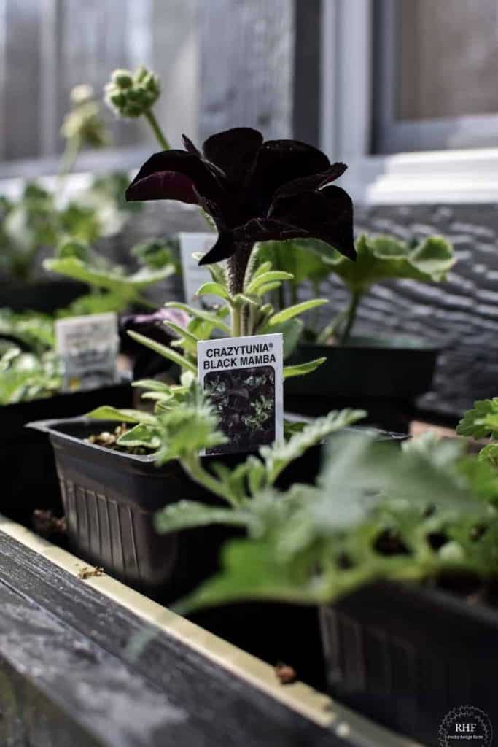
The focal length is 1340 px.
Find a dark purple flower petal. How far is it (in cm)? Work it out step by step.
Position in the image: (175, 179)
Endpoints: (133, 179), (218, 179)
Size in the image = 218 - 133 = 85 px
True size ≈ 2.9 cm
Depth = focal length · true size / size in the image = 1340 · 2.9 / 85 = 45.7 cm
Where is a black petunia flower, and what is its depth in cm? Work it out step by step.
Position in the image: (254, 190)
Endpoints: (142, 169), (350, 210)
Size in the image = √((350 - 142)² + (210 - 169)²) = 212 px
True size ≈ 7.4 cm
Depth = focal length · true size / size in the image = 1340 · 7.4 / 212 = 46.8 cm
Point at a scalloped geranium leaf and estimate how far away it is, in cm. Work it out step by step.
Position in the image: (394, 262)
Endpoints: (331, 267), (453, 256)
Size in the image = √((453 - 331)² + (267 - 256)²) = 122 px
True size ≈ 5.7 cm
Depth = focal length · true size / size in the image = 1340 · 5.7 / 122 = 62.6 cm
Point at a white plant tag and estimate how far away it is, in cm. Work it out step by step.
Position in the image: (245, 388)
Endpoints: (238, 338), (252, 449)
Size in the image = √((252 - 238)² + (449 - 338)²) = 112 px
True size ≈ 3.9 cm
Depth = focal length · true size / size in the image = 1340 · 3.9 / 112 = 46.7 cm
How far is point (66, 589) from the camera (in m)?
0.451
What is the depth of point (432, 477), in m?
0.345
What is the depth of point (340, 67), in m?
0.785
